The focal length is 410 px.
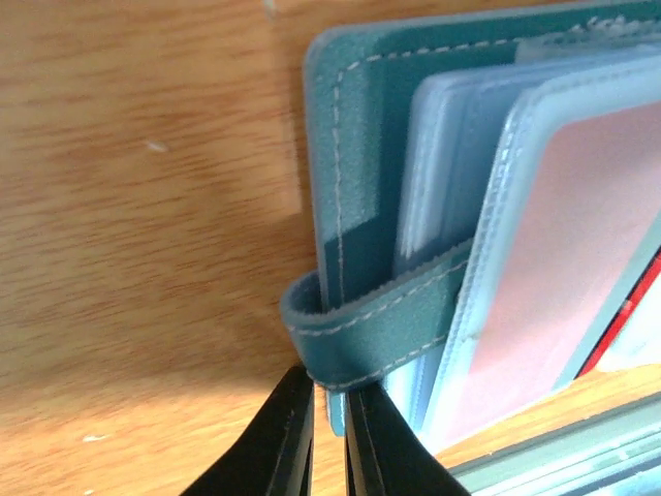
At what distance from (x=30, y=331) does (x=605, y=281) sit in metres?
0.108

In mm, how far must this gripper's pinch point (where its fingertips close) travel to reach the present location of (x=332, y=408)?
9

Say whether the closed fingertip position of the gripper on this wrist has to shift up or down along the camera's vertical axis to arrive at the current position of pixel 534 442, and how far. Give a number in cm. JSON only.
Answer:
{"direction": "down", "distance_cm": 5.8}

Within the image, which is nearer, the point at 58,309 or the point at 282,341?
the point at 58,309

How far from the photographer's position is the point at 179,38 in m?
0.048

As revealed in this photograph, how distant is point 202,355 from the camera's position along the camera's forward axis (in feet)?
0.272

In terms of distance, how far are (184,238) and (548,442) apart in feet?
0.668

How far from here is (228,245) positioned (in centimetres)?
6.8

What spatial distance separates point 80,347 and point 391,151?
0.064 metres

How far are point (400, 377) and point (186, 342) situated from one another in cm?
4.3

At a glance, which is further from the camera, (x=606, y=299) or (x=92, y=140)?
(x=606, y=299)

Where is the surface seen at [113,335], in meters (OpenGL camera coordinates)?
(-0.039, -0.016, -0.073)

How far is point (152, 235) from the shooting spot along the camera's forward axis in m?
0.063

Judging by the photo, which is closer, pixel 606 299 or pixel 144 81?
pixel 144 81

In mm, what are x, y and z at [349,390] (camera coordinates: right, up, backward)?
(4, -27, -76)

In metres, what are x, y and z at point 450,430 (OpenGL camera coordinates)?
(0.030, -0.046, -0.099)

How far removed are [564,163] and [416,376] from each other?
0.159 ft

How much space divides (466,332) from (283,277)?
34 millimetres

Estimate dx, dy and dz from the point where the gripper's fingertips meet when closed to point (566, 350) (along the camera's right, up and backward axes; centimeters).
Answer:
(5.7, 0.8, -0.2)

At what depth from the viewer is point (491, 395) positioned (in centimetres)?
9.4

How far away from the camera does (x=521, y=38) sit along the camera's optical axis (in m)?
0.054

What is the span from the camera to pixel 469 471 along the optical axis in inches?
7.57

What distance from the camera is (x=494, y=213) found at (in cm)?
5.5

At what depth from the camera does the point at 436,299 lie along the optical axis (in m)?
0.066

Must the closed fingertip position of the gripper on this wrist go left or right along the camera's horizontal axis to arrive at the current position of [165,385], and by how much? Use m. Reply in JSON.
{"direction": "left", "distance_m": 0.035}
